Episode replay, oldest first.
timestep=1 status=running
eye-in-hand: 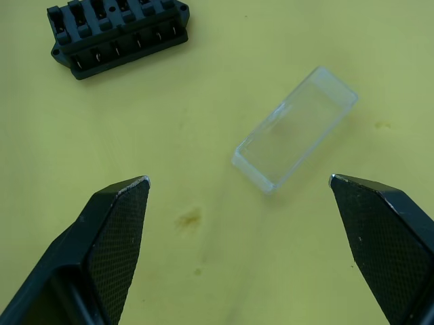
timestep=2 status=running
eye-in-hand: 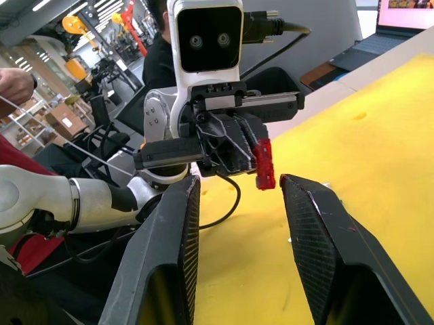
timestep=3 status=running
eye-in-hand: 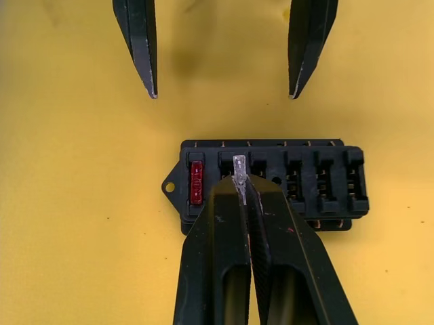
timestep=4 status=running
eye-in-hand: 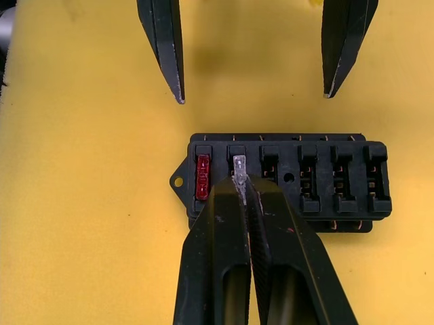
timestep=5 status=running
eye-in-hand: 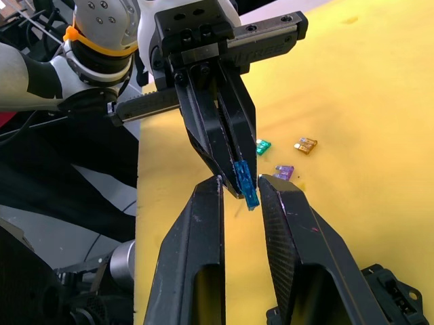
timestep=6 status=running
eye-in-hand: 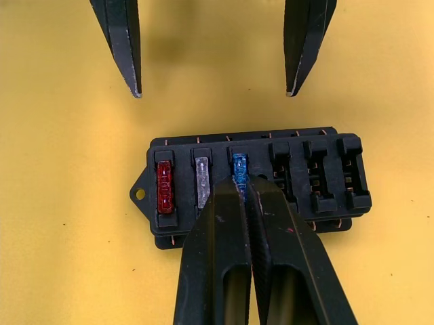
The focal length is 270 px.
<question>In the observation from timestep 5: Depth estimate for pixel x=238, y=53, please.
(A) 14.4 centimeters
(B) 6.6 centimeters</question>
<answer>A</answer>
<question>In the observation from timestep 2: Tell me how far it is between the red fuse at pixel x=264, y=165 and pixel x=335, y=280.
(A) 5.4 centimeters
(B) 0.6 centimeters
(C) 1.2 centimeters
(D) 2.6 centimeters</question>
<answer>A</answer>
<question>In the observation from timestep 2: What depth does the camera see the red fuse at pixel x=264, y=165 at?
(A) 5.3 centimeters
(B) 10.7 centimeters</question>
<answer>B</answer>
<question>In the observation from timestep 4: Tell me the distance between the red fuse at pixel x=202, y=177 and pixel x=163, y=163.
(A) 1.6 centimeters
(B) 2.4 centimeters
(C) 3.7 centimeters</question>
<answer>C</answer>
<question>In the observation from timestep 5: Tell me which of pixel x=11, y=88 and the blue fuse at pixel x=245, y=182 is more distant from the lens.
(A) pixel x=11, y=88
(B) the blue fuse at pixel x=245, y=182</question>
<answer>A</answer>
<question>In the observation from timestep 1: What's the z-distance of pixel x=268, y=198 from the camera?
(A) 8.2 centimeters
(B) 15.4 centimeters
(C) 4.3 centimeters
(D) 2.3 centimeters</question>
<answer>B</answer>
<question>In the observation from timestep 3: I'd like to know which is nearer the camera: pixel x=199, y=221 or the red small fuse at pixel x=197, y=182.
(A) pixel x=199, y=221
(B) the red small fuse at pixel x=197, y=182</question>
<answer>A</answer>
